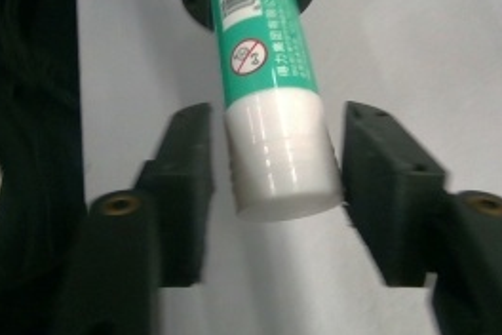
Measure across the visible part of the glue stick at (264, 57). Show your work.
Physical size: about 2.0 cm
Edge pixels: (220, 65), (306, 51)
Size in the image = sqrt((306 - 220)^2 + (65 - 51)^2) = 87 px
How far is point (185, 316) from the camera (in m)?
0.163
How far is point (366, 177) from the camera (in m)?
0.081
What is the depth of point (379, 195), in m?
0.076
